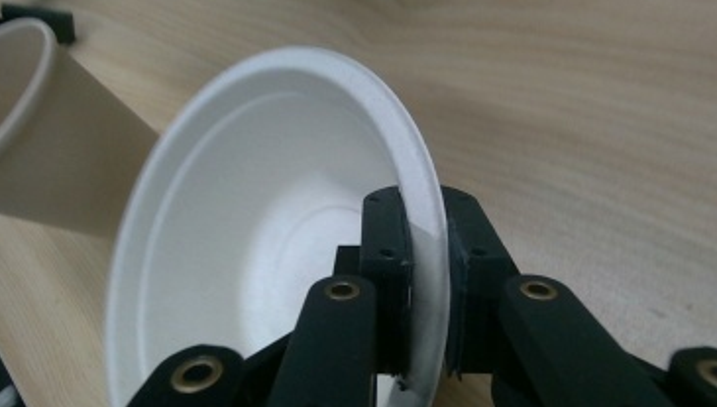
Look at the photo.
Operator: How far into the scene is the spot at pixel (36,162), counting from the camera?
Robot: 0.151m
Operator: Quick one: depth of the spot at pixel (478,24)?
Robot: 0.190m
Operator: depth check: the spot at pixel (54,307) vs the spot at pixel (281,164), which is farther
Robot: the spot at pixel (54,307)
Operator: How far from the camera would you say the spot at pixel (179,103) is?
Robot: 0.252m
Operator: Which is further into the scene, the spot at pixel (505,278) or the spot at pixel (592,58)?
Robot: the spot at pixel (592,58)
Operator: Estimate the distance that separates the spot at pixel (36,162) and the spot at pixel (54,307).
Robot: 0.104m
